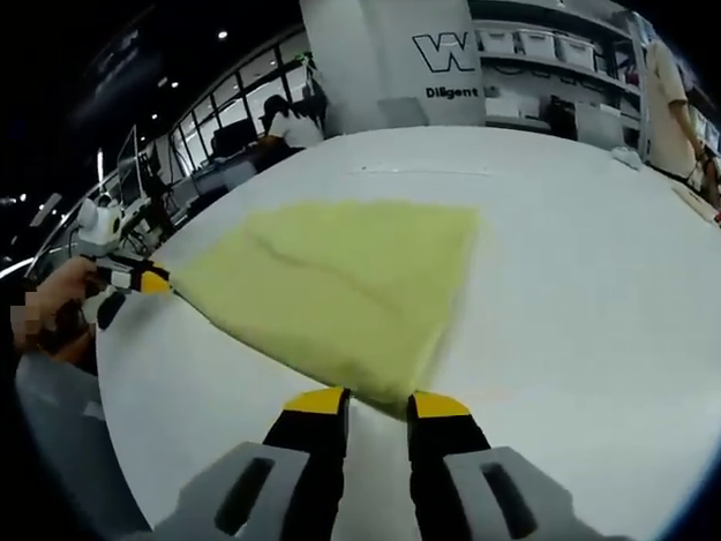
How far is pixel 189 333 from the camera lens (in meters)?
0.197

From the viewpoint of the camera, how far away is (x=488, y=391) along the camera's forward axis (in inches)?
4.15

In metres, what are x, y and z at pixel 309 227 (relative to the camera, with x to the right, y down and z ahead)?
(-0.061, -0.052, 0.286)

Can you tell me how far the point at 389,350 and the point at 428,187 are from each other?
26.2 centimetres

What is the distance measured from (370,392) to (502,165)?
432 millimetres

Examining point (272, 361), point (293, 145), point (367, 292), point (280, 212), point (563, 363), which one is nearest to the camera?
point (563, 363)

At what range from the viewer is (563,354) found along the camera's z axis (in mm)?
103

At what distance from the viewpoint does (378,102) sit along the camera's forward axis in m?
1.592

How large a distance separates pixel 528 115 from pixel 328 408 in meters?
2.360

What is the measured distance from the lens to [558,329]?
117 mm

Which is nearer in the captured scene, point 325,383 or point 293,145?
point 325,383

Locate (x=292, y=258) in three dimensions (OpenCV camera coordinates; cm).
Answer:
(-6.8, -1.2, 23.7)

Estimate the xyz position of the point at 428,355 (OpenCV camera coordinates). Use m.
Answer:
(0.039, 0.049, 0.129)

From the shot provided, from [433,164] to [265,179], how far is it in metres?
0.478

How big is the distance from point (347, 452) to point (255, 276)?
19.1 cm

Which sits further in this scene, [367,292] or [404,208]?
[404,208]

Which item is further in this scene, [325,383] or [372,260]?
[372,260]

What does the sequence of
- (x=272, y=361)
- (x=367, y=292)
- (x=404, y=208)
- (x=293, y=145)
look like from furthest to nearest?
(x=293, y=145) > (x=404, y=208) > (x=367, y=292) > (x=272, y=361)

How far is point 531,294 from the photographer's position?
0.475 ft

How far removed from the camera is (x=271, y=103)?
161.2 cm

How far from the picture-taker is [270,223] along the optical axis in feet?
1.077

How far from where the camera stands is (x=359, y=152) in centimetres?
60.6

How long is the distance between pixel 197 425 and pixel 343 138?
1.042 metres
